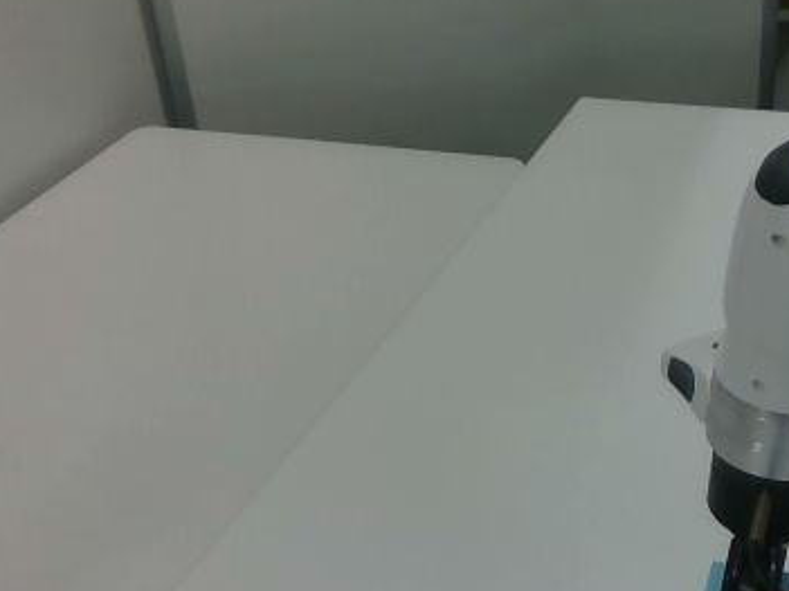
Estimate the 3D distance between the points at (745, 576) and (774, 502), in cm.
5.2
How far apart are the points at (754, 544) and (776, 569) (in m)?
0.036
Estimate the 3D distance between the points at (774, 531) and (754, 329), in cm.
14.0
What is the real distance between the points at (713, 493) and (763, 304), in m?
0.149
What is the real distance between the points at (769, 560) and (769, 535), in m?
0.020
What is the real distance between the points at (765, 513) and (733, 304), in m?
0.135
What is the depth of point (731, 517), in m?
0.808
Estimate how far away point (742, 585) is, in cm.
80.2
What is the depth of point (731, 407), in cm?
75.7
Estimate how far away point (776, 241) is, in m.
0.683
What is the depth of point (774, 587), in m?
0.836
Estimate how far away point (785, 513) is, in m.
0.791
